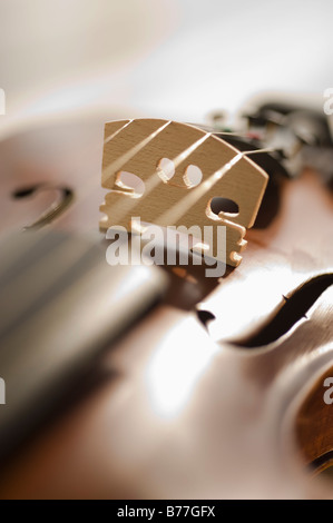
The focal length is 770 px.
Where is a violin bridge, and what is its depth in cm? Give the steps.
Position in the image: (179, 181)
Opposite edges: (104, 153), (257, 210)
Apparent span = √((257 − 104)² + (210 − 153)²) = 163 px
Real span ≈ 3.9 cm
Depth = focal length × real span / apparent span = 770 × 3.9 / 163 = 18.4 cm
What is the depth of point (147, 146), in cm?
18.2
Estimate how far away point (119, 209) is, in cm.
19.4
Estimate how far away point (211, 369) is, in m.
0.17
